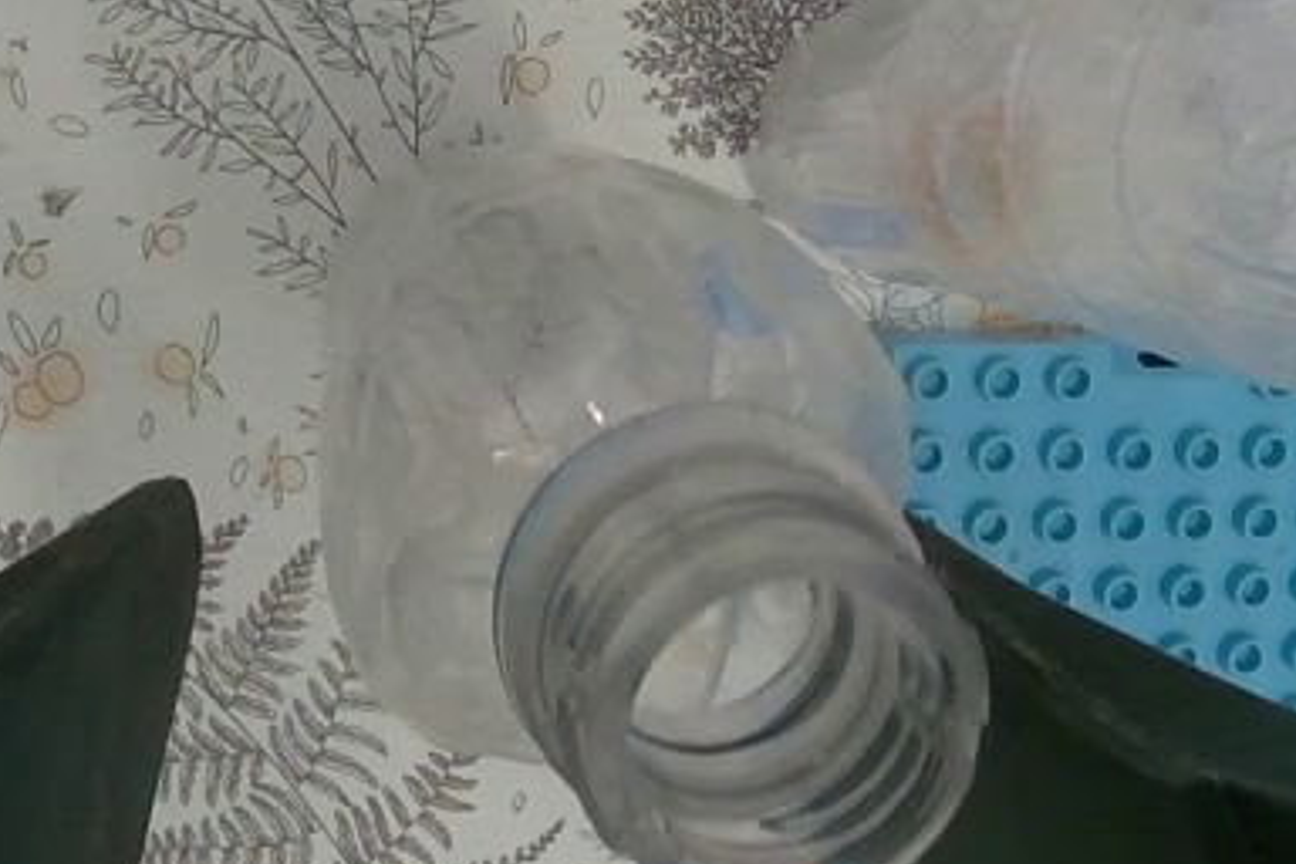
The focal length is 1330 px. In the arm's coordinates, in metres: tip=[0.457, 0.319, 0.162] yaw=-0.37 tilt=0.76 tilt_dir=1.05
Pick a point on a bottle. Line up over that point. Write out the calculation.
Bottle: pixel (1253, 119)
Spot straight below the gripper: (505, 505)
Gap right in the image ≈ 0.070 m
Gap up in the image ≈ 0.042 m
Image right, in the arm's axes = (cos(yaw), sin(yaw)) = (cos(-0.37), sin(-0.37)) = (0.932, -0.362)
Image up, in the arm's axes = (-sin(yaw), cos(yaw)) = (0.362, 0.932)
Move = gap right · image right + gap up · image up = 0.070 · (0.932, -0.362) + 0.042 · (0.362, 0.932) = (0.080, 0.014) m
Target = tip + move = (0.457, 0.319) + (0.080, 0.014) = (0.537, 0.333) m
Length of the move = √(0.080² + 0.014²) = 0.081 m
Lined up to begin with (within 0.02 m)? 0.081 ≥ 0.02, so no
